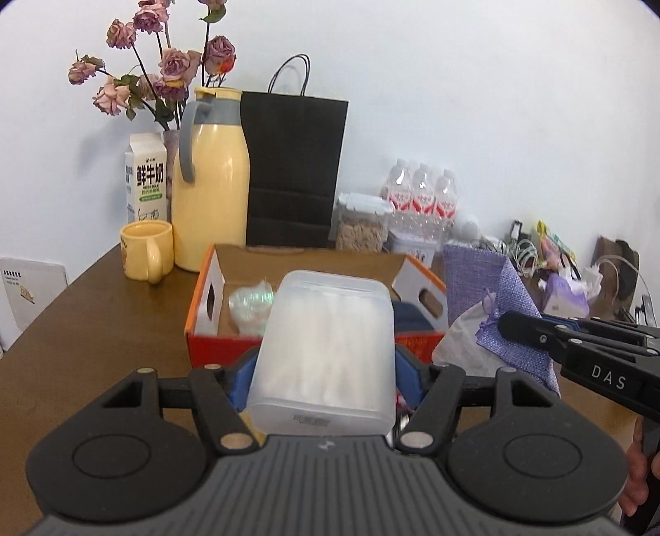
depth of the pouch at column 487, row 285 (centimetres): 20.6
the black paper bag at column 293, row 169 distance to camera (centimetres): 58.4
Distance (the frosted white plastic box at column 326, row 330, the yellow mug at column 147, row 256) (centimetres): 40.6
the spot at column 248, row 216 depth from viewpoint (centimetres): 61.6
the brown table at column 83, row 330 depth estimate (centimetres): 30.4
